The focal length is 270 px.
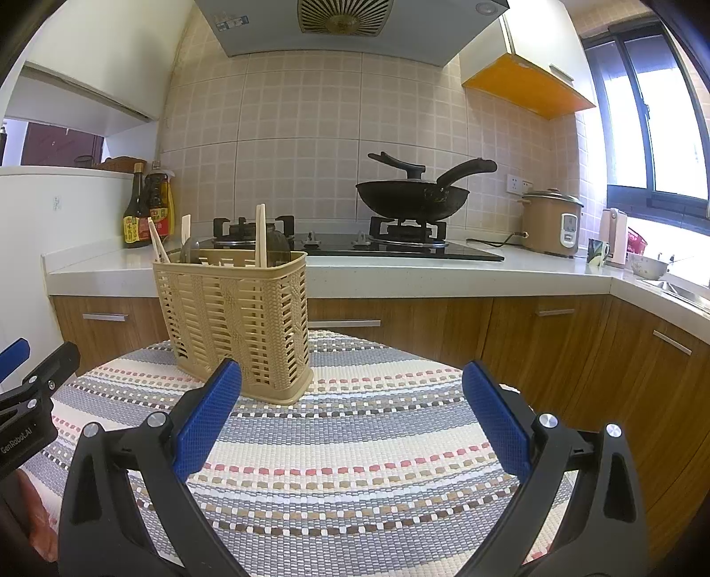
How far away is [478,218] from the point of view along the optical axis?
1032 mm

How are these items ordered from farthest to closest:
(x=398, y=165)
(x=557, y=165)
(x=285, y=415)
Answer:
1. (x=557, y=165)
2. (x=398, y=165)
3. (x=285, y=415)

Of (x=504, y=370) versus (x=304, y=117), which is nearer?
(x=504, y=370)

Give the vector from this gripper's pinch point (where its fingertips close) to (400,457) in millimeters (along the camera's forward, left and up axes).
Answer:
(69, -37, -107)

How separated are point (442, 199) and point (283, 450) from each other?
0.590 meters

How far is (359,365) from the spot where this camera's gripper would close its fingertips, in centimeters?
21.5

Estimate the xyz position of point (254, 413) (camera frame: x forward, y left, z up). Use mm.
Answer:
(243, 101, -127)

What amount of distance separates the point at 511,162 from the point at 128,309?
1.413 meters

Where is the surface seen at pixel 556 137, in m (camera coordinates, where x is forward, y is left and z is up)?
(0.913, -0.992, 0.742)

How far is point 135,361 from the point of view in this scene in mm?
293

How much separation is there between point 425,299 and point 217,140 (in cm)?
92.6

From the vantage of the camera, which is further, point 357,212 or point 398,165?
point 357,212

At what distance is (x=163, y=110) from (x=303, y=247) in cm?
95.3

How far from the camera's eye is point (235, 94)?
772mm

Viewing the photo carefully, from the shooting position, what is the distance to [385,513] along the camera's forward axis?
0.145 metres

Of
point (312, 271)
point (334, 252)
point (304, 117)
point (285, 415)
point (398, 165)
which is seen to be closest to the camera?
point (285, 415)

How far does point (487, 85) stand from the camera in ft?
2.639

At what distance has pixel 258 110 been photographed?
81.0 cm

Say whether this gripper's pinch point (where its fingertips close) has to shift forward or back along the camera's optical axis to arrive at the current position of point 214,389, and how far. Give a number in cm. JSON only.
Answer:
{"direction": "back", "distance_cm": 4.6}

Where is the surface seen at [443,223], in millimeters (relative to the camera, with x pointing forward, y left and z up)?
(740, -255, 187)

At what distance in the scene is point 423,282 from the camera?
0.424 metres

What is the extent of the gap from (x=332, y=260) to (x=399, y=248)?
0.684ft

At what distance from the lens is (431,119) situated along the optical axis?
898mm

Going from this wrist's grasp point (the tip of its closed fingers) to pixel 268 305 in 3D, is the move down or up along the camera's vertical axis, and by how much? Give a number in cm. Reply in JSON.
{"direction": "up", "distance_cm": 2.2}

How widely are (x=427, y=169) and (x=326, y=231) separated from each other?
459 millimetres

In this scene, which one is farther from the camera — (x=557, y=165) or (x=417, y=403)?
(x=557, y=165)

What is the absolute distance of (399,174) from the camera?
0.948m
